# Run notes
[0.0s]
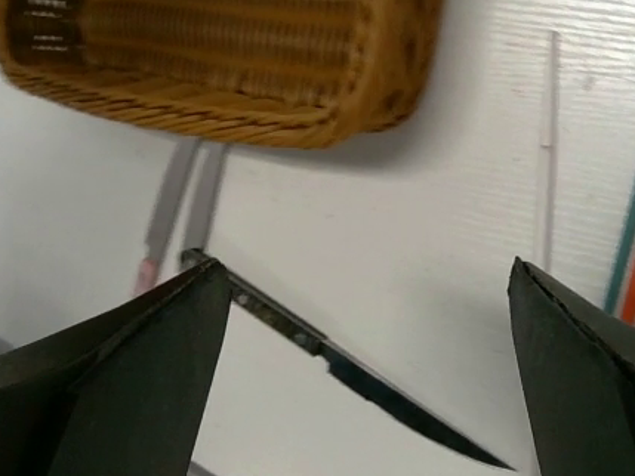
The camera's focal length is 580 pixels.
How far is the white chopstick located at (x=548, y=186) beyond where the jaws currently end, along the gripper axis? 0.091 m.
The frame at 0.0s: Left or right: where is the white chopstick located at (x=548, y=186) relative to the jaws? Right.
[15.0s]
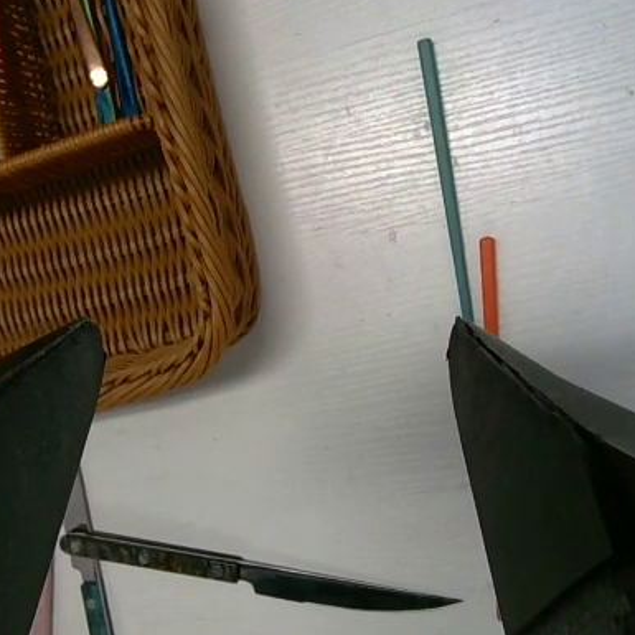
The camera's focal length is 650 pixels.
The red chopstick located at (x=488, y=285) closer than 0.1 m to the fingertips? Nope.
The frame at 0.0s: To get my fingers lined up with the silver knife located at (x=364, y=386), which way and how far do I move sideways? Left: 0.009 m.
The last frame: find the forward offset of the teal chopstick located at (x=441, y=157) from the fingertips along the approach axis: 0.156 m.
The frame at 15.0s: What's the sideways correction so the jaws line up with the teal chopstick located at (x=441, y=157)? Right: 0.072 m.
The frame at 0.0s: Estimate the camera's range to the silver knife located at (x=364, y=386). 0.319 m.
